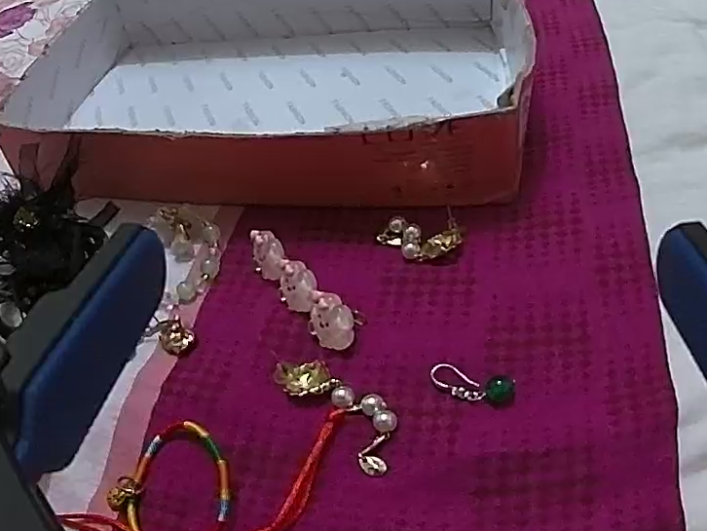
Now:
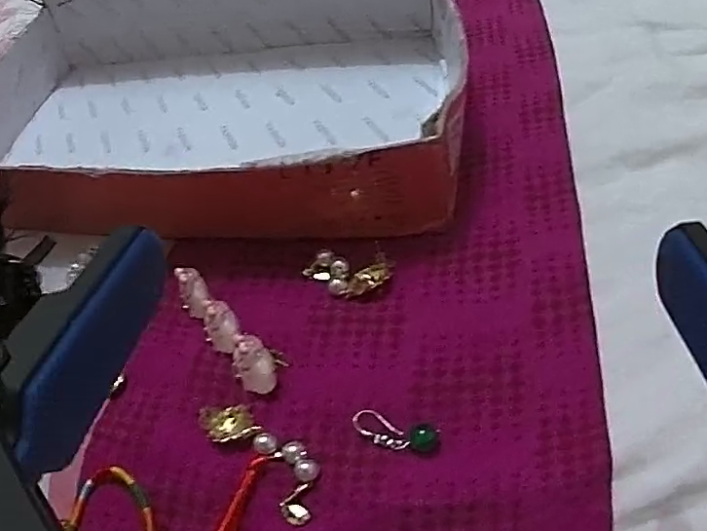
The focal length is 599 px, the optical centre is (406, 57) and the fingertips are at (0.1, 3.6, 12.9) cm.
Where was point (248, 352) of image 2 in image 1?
[328, 308]
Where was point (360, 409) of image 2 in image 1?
[436, 363]
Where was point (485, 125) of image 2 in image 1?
[545, 106]
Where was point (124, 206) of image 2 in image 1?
[195, 171]
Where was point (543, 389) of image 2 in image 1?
[610, 344]
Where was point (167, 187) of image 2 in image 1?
[242, 152]
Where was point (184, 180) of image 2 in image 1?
[262, 145]
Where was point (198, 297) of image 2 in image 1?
[273, 258]
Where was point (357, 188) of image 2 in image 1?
[428, 159]
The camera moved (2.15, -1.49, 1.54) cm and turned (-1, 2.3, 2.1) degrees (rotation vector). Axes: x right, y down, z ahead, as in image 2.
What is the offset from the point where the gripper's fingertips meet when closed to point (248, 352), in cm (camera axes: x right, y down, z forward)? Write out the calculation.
Match in image 1: (328, 308)
Lens distortion: too large to triangulate
Estimated depth ≈ 18.3 cm
Right of the camera ≈ -5.4 cm
Down from the camera ≈ 10.1 cm
From the fingertips = (right, down, depth) − fingertips = (-5.4, 10.1, 18.3) − (0.1, 3.6, 12.9) = (-5.5, 6.5, 5.4) cm
Would closing now pinch that exact spot? no
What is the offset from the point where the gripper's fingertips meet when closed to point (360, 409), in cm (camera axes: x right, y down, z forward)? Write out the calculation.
Match in image 1: (436, 363)
Lens distortion: too large to triangulate
Estimated depth ≈ 17.4 cm
Right of the camera ≈ -1.5 cm
Down from the camera ≈ 11.7 cm
From the fingertips = (right, down, depth) − fingertips = (-1.5, 11.7, 17.4) − (0.1, 3.6, 12.9) = (-1.6, 8.1, 4.5) cm
Would closing now pinch that exact spot? no
